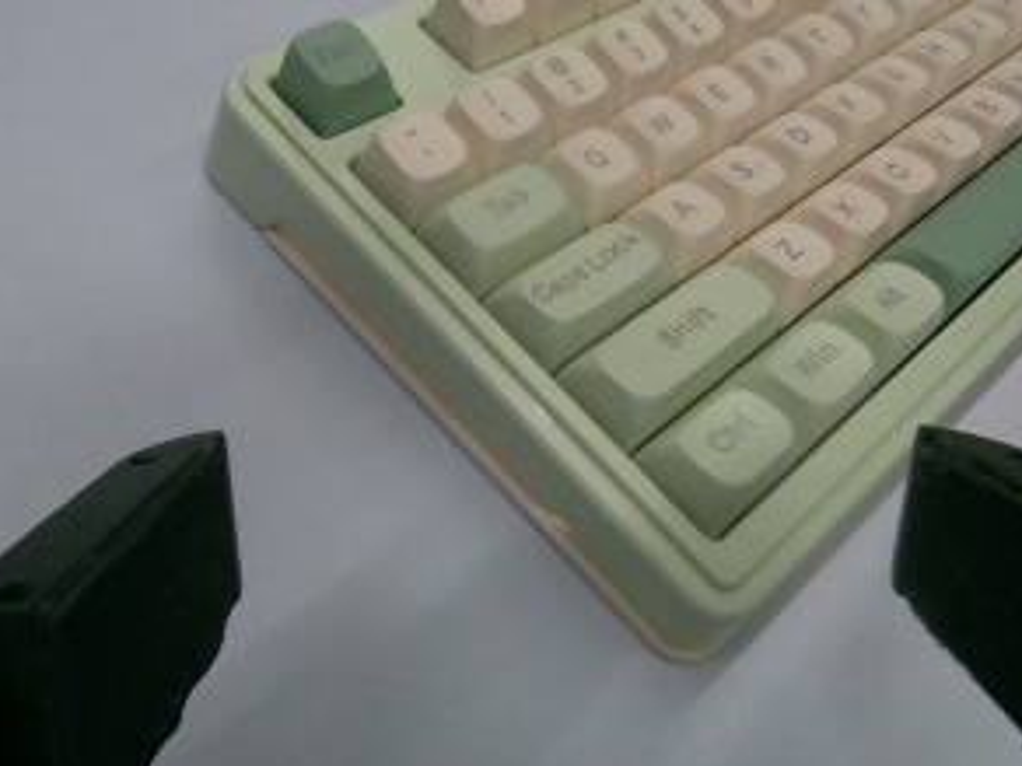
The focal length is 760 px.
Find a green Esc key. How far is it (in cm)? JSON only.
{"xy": [334, 85], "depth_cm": 14.2}
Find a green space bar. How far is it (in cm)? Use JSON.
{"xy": [964, 243], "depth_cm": 14.9}
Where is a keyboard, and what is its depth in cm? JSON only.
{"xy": [691, 229], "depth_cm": 14.1}
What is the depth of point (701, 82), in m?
0.163
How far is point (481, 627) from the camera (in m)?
0.129
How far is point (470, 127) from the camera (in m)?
0.145
